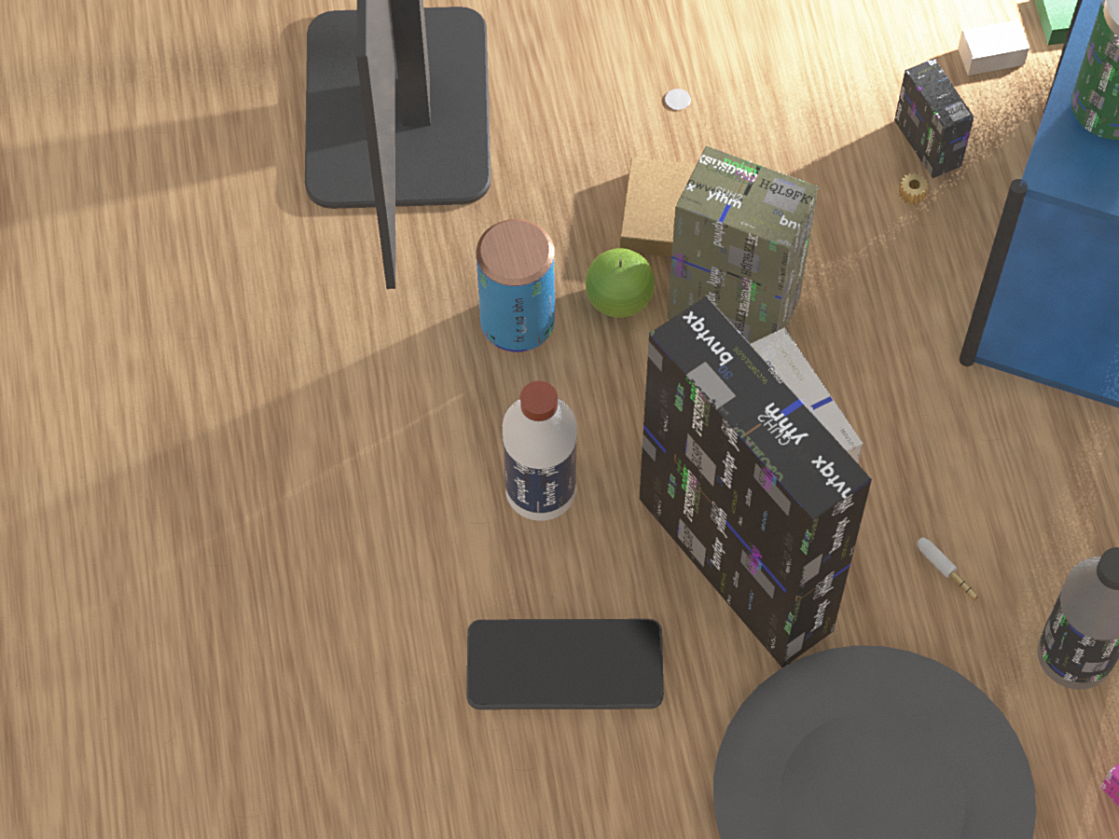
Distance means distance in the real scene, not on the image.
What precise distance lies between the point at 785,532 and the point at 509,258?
0.38m

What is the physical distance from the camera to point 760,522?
1.82 metres

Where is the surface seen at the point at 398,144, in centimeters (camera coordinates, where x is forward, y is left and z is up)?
(220.7, 14.8, 25.4)

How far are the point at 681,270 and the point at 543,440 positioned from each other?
22.3 cm

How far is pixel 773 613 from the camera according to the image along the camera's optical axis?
6.285 feet

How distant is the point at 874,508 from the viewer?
2043 millimetres

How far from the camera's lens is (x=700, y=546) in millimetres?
1977

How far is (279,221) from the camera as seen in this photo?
218.0 centimetres

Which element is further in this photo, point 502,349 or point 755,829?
point 502,349

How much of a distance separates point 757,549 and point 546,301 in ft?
1.07

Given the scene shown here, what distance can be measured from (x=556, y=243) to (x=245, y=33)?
37.8 centimetres

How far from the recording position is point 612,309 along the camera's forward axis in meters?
2.10

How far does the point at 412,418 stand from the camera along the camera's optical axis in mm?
2085

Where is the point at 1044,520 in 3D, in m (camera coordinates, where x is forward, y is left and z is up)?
(2.037, -0.412, -0.086)

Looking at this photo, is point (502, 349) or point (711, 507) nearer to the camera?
point (711, 507)

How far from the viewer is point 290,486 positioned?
6.741ft

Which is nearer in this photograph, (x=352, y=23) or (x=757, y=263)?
(x=757, y=263)
